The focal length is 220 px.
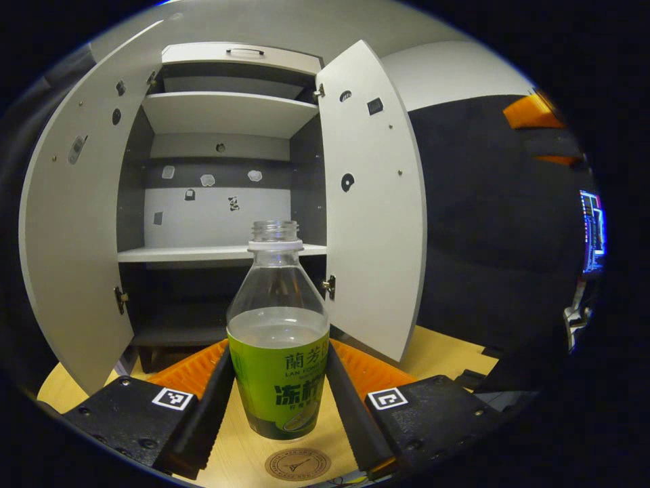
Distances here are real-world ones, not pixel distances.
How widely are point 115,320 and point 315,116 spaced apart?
752 millimetres

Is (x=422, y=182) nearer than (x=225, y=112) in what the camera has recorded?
Yes

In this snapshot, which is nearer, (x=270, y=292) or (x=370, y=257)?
(x=270, y=292)

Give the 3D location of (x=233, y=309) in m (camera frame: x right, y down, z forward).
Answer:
(-0.048, 0.041, 0.104)

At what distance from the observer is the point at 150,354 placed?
1.050 feet

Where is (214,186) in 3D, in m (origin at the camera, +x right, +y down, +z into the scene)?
(-0.343, -0.213, 0.605)

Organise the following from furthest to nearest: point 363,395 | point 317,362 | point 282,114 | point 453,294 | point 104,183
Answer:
point 453,294 > point 282,114 > point 104,183 > point 317,362 > point 363,395

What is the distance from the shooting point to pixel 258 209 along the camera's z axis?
68.5 cm

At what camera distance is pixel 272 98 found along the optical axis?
17.35 inches

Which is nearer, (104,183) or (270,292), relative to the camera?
(270,292)

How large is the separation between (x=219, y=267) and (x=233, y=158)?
0.41m

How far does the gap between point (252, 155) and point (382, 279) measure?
2.016 feet

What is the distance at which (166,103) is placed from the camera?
1.078ft

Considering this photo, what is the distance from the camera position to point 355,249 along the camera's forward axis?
0.42 m

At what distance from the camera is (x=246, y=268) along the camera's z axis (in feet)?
2.13

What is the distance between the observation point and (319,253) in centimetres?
50.8

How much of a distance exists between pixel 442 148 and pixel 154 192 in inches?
50.98

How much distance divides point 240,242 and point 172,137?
484 mm

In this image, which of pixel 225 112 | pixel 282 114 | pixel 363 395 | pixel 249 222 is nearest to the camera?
pixel 363 395

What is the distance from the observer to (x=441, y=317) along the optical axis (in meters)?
0.95

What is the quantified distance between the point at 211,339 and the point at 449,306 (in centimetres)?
106.8

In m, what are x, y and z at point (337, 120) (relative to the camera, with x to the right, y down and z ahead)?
(0.044, -0.318, 0.426)

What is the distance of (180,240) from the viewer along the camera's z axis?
56.3 centimetres
